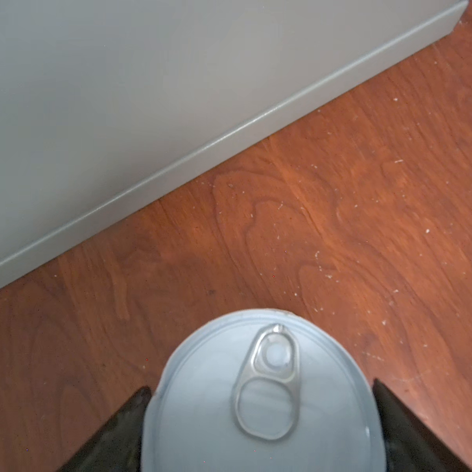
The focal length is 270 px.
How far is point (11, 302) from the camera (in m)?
0.160
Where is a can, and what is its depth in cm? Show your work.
Location: (263, 400)
Edge pixels: (156, 390), (370, 390)
Apparent span = 370 − 156 = 214 px
Actual span ≈ 6.9 cm
Depth = focal length × actual span ÷ apparent span = 270 × 6.9 ÷ 214 = 8.7 cm
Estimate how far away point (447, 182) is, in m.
0.158
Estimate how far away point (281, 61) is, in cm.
12.6
